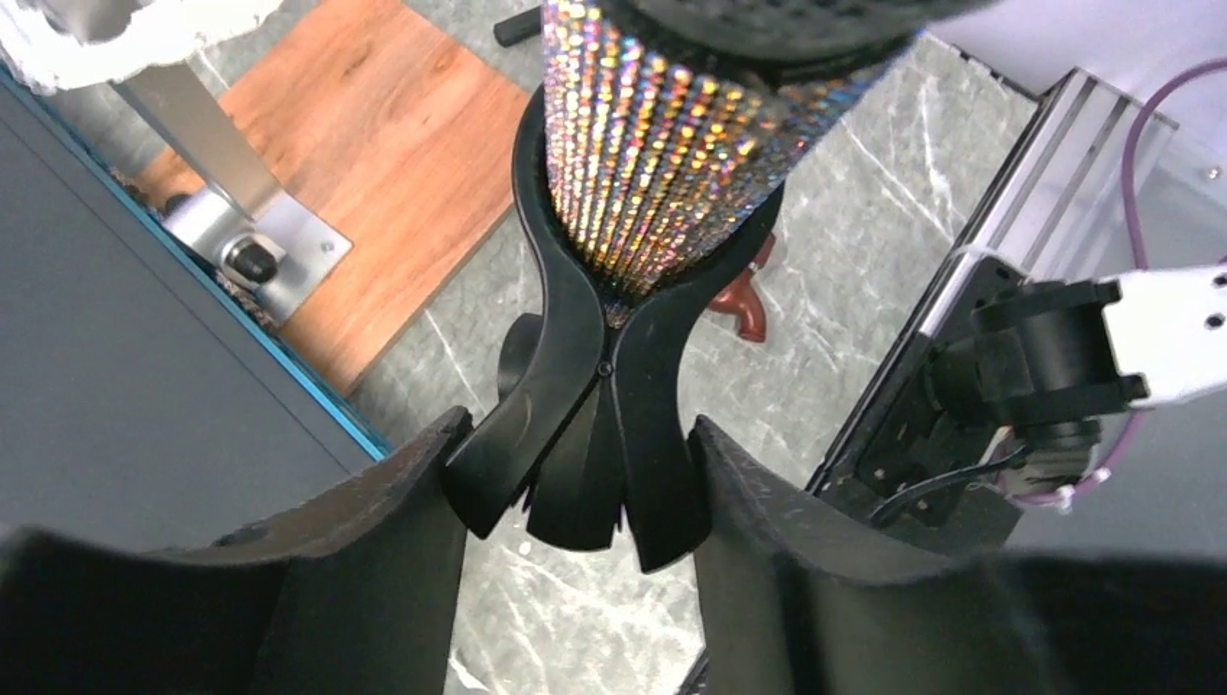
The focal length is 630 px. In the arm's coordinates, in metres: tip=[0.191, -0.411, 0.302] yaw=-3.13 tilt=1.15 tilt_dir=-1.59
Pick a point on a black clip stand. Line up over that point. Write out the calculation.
Black clip stand: at (576, 442)
Spot straight below the gripper: (586, 424)
Gap right in the picture ≈ -0.003 m
Gap up in the picture ≈ -0.008 m
Picture right, in the arm's axes = (cos(yaw), sin(yaw)) = (cos(-3.13), sin(-3.13)) = (-1.000, -0.012)
Picture up, in the arm's axes = (-sin(yaw), cos(yaw)) = (0.012, -1.000)
Move = gap right × picture right + gap up × picture up = -0.003 × (-1.000, -0.012) + (-0.008) × (0.012, -1.000) = (0.003, 0.008) m
Target = tip + move = (0.191, -0.411) + (0.003, 0.008) = (0.194, -0.403) m
Length of the move = √(0.003² + 0.008²) = 0.009 m
Lined up to begin with (within 0.02 m)? 0.009 < 0.02, so yes
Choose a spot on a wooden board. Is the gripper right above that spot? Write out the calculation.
Wooden board: at (372, 109)
Spot straight below the gripper: (586, 424)
Gap right in the picture ≈ -0.157 m
Gap up in the picture ≈ 0.268 m
Picture right, in the arm's axes = (cos(yaw), sin(yaw)) = (cos(-3.13), sin(-3.13)) = (-1.000, -0.012)
Picture up, in the arm's axes = (-sin(yaw), cos(yaw)) = (0.012, -1.000)
Move = gap right × picture right + gap up × picture up = -0.157 × (-1.000, -0.012) + 0.268 × (0.012, -1.000) = (0.160, -0.266) m
Target = tip + move = (0.191, -0.411) + (0.160, -0.266) = (0.351, -0.677) m
Length of the move = √(0.160² + (-0.266)²) = 0.310 m
Lined up (within 0.02 m)? 0.310 ≥ 0.02, so no
